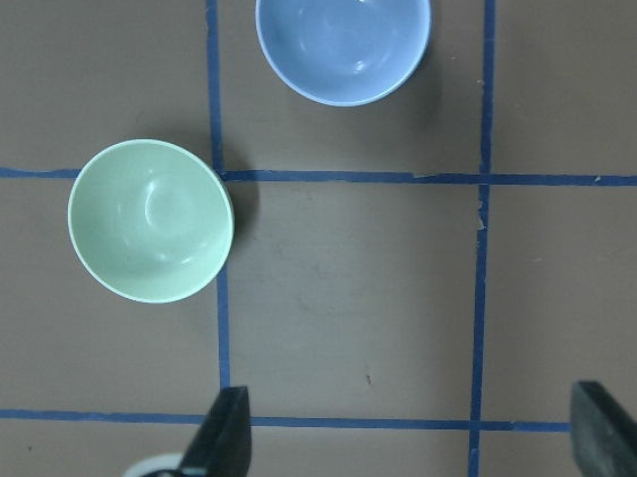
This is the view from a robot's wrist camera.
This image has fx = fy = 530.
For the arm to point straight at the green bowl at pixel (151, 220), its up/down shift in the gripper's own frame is 11 millimeters up.
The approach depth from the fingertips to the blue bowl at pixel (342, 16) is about 308 millimeters.
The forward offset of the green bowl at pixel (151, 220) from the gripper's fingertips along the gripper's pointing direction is 310 millimeters.
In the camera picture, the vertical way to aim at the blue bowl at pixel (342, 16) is up.
